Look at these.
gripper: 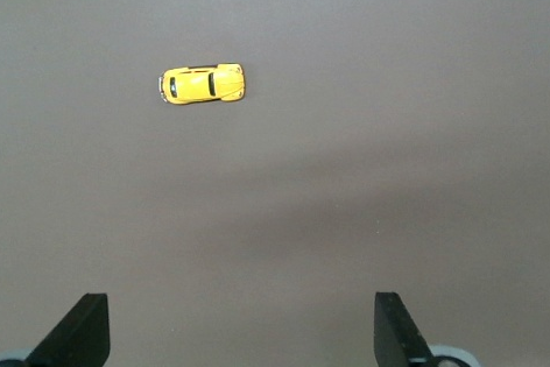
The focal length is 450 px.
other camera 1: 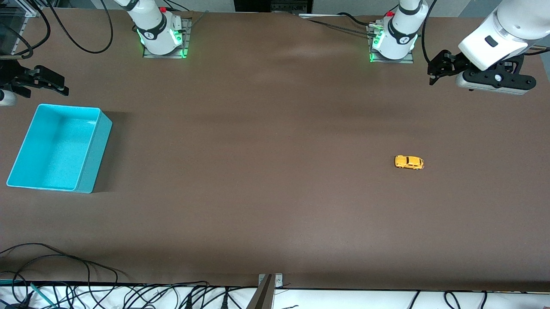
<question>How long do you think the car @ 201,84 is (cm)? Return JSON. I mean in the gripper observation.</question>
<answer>{"estimate_cm": 11.0}</answer>
